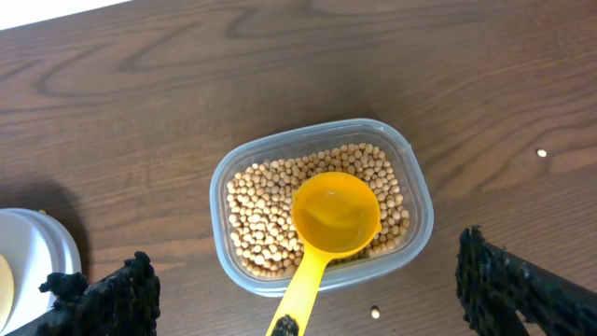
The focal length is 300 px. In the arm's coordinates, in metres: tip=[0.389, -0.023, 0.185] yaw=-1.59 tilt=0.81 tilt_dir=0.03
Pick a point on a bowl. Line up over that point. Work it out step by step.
Bowl: pixel (297, 143)
Spot straight below the gripper: (304, 283)
Gap right in the picture ≈ -0.005 m
Gap up in the picture ≈ 0.106 m
Picture right, in the arm's axes = (cos(yaw), sin(yaw)) = (cos(-1.59), sin(-1.59)) = (-0.019, -1.000)
Picture up, in the arm's axes = (-sin(yaw), cos(yaw)) = (1.000, -0.019)
Move = gap right × picture right + gap up × picture up = -0.005 × (-0.019, -1.000) + 0.106 × (1.000, -0.019) = (0.106, 0.003) m
Target = tip + move = (0.389, -0.023) + (0.106, 0.003) = (0.495, -0.020) m
Length of the move = √(0.106² + 0.003²) = 0.106 m
Lined up already (within 0.02 m)? 0.106 ≥ 0.02, so no
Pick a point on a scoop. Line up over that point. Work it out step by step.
Scoop: pixel (334, 200)
Spot straight below the gripper: (304, 283)
Gap right in the picture ≈ 0.024 m
Gap up in the picture ≈ 0.060 m
Picture right, in the arm's axes = (cos(yaw), sin(yaw)) = (cos(-1.59), sin(-1.59)) = (-0.019, -1.000)
Picture up, in the arm's axes = (-sin(yaw), cos(yaw)) = (1.000, -0.019)
Move = gap right × picture right + gap up × picture up = 0.024 × (-0.019, -1.000) + 0.060 × (1.000, -0.019) = (0.060, -0.025) m
Target = tip + move = (0.389, -0.023) + (0.060, -0.025) = (0.449, -0.048) m
Length of the move = √(0.060² + (-0.025)²) = 0.065 m
Lined up already (within 0.02 m)? 0.065 ≥ 0.02, so no
